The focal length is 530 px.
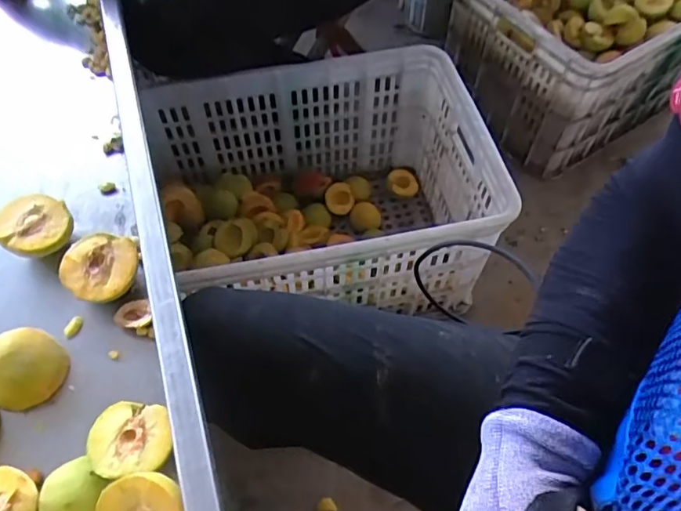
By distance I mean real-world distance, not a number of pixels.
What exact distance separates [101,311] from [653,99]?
1.075 metres

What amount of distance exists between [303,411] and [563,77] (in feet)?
2.392

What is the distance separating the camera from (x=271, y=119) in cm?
91.3

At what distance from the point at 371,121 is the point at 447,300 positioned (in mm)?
355

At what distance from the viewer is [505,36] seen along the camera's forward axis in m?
0.957

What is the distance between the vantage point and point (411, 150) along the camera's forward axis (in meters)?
1.041

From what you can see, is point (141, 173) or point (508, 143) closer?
point (141, 173)

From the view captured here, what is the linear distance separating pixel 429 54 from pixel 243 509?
0.748 meters

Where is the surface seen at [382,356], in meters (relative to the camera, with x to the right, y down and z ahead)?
(0.034, 0.084, 0.438)

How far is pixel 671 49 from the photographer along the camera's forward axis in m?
0.911

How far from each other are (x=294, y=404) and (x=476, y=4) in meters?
0.853

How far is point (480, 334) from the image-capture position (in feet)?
1.582

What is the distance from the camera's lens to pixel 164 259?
431 millimetres

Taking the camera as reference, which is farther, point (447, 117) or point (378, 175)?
point (378, 175)

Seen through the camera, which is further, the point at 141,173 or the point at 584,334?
the point at 141,173

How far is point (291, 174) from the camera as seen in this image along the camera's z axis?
1047 millimetres

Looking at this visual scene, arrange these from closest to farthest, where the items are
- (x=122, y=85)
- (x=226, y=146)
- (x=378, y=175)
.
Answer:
1. (x=122, y=85)
2. (x=226, y=146)
3. (x=378, y=175)

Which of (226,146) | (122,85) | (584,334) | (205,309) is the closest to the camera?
(584,334)

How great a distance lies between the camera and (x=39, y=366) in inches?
16.15

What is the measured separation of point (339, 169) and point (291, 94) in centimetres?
22.0

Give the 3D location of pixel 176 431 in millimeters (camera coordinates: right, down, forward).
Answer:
(-111, 119, 359)

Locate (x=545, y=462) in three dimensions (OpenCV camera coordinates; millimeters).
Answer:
(110, 111, 283)

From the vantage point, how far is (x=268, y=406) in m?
0.439
